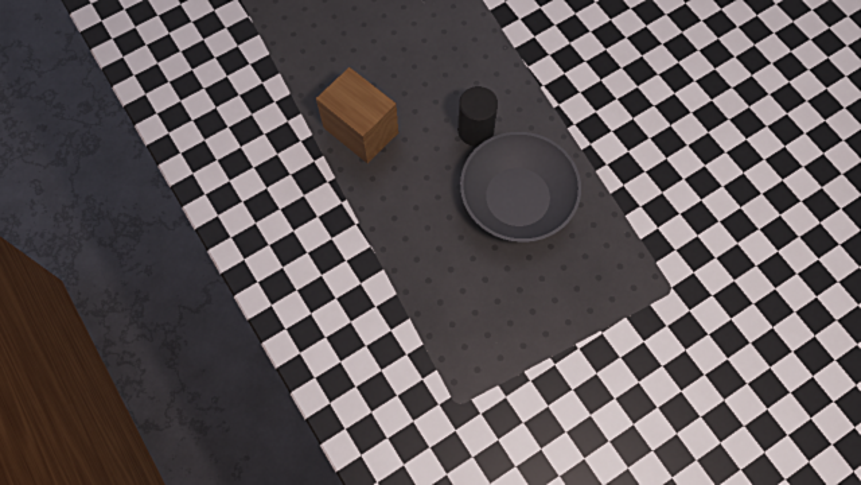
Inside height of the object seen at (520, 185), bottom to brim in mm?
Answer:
26
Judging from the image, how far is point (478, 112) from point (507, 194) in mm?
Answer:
84
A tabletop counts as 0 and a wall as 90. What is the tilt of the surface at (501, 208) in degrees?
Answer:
0
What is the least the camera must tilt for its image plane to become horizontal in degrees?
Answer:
21
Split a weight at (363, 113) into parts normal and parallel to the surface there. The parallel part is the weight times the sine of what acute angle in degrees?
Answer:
0
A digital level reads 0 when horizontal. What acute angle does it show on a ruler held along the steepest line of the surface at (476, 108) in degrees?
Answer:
0
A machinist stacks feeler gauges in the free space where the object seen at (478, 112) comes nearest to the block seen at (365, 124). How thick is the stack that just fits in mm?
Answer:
59
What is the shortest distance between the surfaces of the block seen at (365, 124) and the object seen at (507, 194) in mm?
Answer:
80
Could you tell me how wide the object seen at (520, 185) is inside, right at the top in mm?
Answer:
106
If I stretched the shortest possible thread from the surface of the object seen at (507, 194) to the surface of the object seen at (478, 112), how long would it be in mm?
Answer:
9
